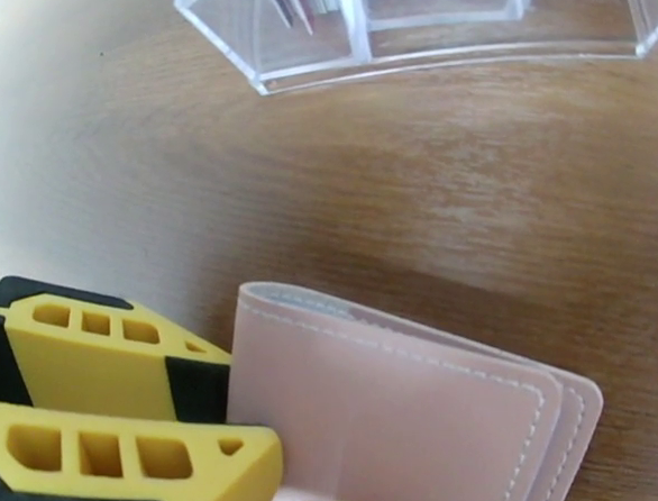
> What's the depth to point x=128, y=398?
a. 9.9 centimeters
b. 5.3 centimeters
a
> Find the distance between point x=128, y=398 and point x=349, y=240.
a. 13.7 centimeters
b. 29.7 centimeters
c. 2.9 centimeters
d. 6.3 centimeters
d
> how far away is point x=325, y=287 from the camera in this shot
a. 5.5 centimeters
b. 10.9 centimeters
b
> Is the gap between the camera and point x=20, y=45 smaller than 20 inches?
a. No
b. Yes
b
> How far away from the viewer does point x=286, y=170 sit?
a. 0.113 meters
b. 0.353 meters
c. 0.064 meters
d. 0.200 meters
a
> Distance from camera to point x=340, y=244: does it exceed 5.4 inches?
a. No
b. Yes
a
